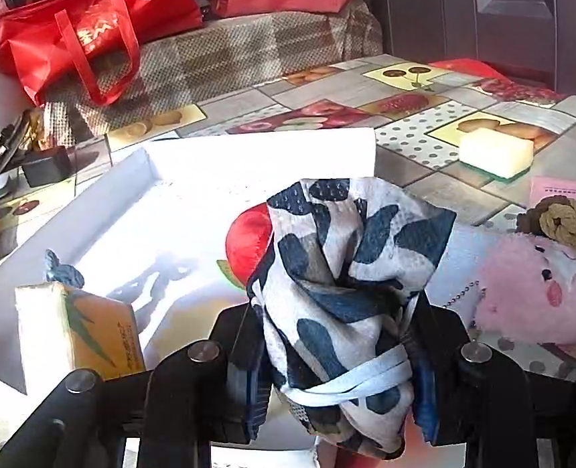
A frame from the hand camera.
- Which of these is closer to the viewer: the yellow sponge located at <496, 152> or the bundled scarf located at <345, 309>? Tell me briefly.
- The bundled scarf is closer to the camera.
- How far away from the viewer does the yellow tissue pack located at <81, 329> sit? [centimetres] Tell me briefly.
- Close to 14.5 cm.
- Please determine how far apart the bundled scarf located at <345, 309> and the pink plush located at <543, 289> are. [centimetres] Tell me briefly.
- roughly 13.2 cm
- distance from the yellow tissue pack located at <81, 329> to the yellow sponge located at <496, 152>? [centimetres] Tell me briefly.
- approx 32.9 cm
- The pink plush located at <543, 289> vs pixel <168, 78>, which is nearer the lens? Tell me briefly.
- The pink plush located at <543, 289> is in front.
- the depth at the white tray located at <121, 209>? [centimetres] Tell me briefly.
- It's roughly 38.2 cm from the lens.
- Please tell me the depth of pixel <320, 377> as seen from the camera. [centimetres] Tell me briefly.
- 7.8 cm from the camera.
